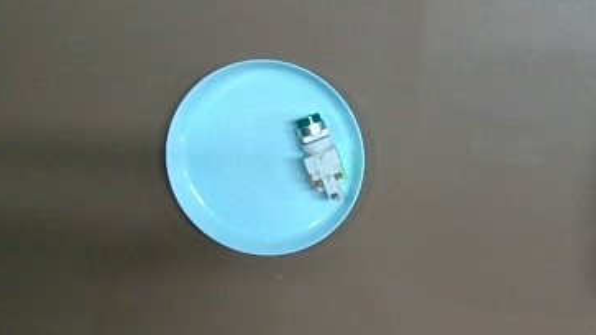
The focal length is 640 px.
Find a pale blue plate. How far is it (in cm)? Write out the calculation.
Location: (238, 179)
Edge pixels: (166, 157), (363, 157)
Size in the image = 363 - 166 = 197 px
Actual size ≈ 18.4 cm
Depth = focal length × actual size / size in the image = 640 × 18.4 / 197 = 59.8 cm
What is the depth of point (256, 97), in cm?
59.2
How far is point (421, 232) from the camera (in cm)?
61.8
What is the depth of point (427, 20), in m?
0.58
